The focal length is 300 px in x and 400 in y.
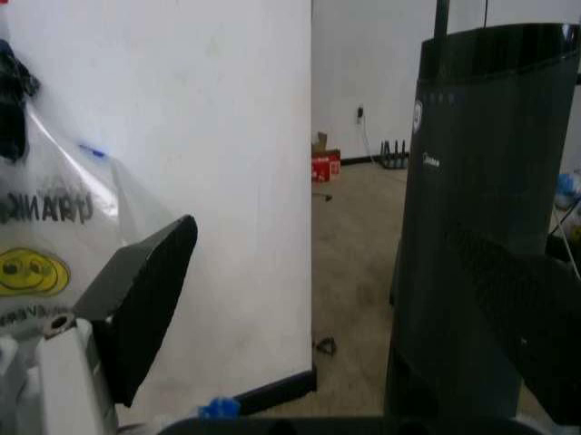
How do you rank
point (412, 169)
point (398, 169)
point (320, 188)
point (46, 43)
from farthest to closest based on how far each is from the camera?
1. point (398, 169)
2. point (320, 188)
3. point (412, 169)
4. point (46, 43)

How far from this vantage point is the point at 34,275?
478 millimetres

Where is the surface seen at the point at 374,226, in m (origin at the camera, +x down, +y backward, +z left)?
(0.030, -1.752, -0.514)

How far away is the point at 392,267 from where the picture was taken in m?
1.338

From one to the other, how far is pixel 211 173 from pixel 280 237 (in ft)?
0.592

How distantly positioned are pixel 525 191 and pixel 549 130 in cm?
7.2

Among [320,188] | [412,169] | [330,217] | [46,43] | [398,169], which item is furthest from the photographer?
[398,169]

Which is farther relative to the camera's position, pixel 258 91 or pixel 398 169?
pixel 398 169

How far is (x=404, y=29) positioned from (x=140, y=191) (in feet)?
10.388

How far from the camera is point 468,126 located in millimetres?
452

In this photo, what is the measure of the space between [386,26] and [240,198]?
9.554 feet

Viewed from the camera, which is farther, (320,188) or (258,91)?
(320,188)

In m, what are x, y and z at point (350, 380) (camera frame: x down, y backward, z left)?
(0.335, -0.813, -0.174)

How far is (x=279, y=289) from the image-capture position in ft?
2.214

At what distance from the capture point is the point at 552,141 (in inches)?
16.94

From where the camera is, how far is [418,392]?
0.589 metres

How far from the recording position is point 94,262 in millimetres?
468

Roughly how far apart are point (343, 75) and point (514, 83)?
2.618 m

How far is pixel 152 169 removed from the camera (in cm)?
53.2

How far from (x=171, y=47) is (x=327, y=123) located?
8.251 feet

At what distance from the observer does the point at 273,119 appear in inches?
23.19

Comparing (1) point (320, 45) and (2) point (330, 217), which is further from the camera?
(1) point (320, 45)

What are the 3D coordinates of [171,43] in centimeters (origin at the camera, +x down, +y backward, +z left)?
(-22.7, -50.0, 20.0)
